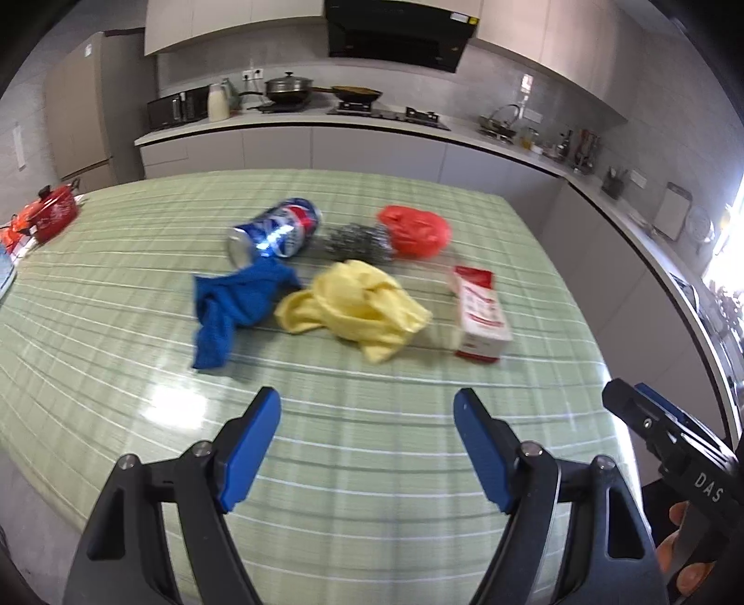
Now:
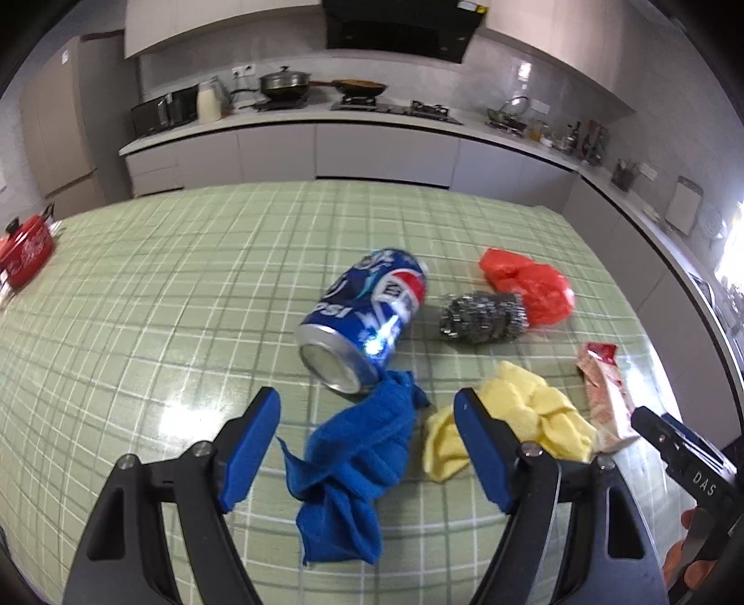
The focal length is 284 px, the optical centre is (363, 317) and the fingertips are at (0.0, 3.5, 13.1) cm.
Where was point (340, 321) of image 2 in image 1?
[247, 226]
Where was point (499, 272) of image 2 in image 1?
[387, 217]
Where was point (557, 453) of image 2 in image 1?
[382, 322]
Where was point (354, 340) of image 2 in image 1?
[252, 238]
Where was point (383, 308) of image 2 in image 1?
[272, 222]
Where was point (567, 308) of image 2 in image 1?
[439, 241]
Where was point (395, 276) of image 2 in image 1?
[286, 207]
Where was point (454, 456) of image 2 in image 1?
[307, 319]
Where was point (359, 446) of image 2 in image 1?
[229, 280]
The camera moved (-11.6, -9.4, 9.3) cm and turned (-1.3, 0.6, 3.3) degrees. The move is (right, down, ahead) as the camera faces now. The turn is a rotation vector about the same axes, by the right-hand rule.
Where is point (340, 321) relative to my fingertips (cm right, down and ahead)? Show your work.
Same point in image 1: (247, 226)
Lens distortion: too large to triangulate
Depth by eye ~ 16.3 cm
Right of the camera = (x - centre x) * depth / focal length = (340 - 363) * 16.3 / 284 = -1.3 cm
Down from the camera = (y - centre y) * depth / focal length = (321 - 317) * 16.3 / 284 = 0.2 cm
From the fingertips = (right, down, depth) - fingertips = (-1.3, 0.2, 16.3) - (0.0, 3.5, 13.1) = (-1.3, -3.3, 3.2) cm
Is that point where the fingertips would close? no
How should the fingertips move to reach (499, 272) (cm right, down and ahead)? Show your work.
Same point in image 1: (387, 217)
Lens distortion: too large to triangulate
Depth by eye ~ 25.5 cm
Right of the camera ~ 13.4 cm
Down from the camera ~ -4.5 cm
From the fingertips = (right, down, depth) - fingertips = (13.4, -4.5, 25.5) - (0.0, 3.5, 13.1) = (13.4, -8.0, 12.4) cm
Is that point where the fingertips would close? no
